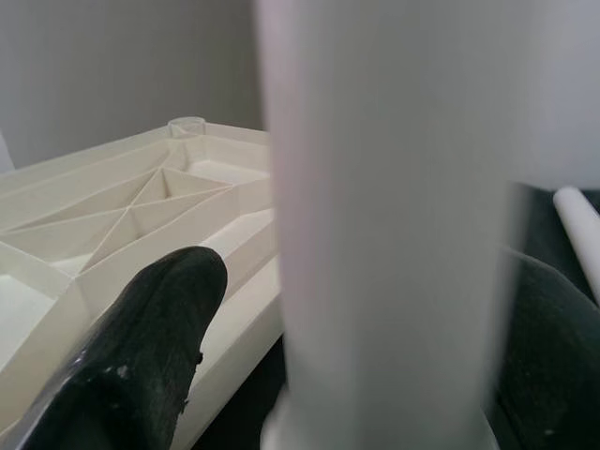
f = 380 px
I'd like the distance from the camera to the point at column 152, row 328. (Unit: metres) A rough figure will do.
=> 0.06m
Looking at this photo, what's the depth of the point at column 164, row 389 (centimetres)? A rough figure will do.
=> 7cm
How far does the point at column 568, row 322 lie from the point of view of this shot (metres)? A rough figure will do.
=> 0.06m
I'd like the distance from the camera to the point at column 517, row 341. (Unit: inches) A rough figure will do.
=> 3in
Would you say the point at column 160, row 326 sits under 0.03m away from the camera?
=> No
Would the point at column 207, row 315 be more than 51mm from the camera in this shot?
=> Yes
